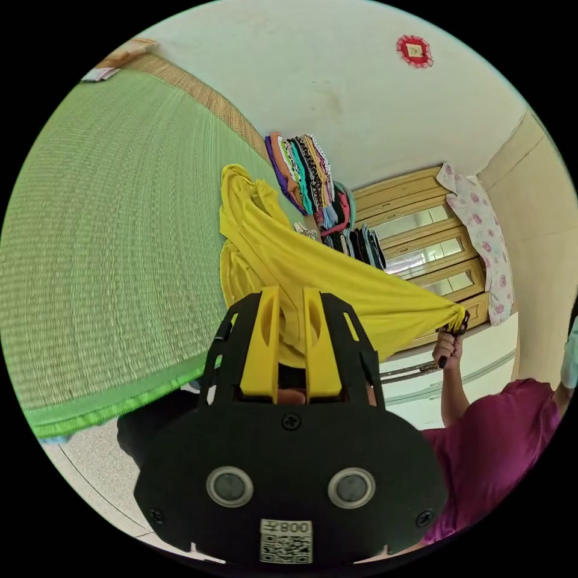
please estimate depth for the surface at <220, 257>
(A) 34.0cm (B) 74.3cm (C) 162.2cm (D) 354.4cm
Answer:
(A) 34.0cm
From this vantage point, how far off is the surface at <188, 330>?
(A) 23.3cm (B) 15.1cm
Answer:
(A) 23.3cm
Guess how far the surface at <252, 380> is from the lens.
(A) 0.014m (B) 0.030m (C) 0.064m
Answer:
(C) 0.064m
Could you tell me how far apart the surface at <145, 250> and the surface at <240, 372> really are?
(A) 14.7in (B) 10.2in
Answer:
(B) 10.2in
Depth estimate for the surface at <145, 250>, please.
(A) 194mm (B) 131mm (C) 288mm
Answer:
(A) 194mm
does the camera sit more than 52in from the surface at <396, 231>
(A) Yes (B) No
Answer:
(A) Yes
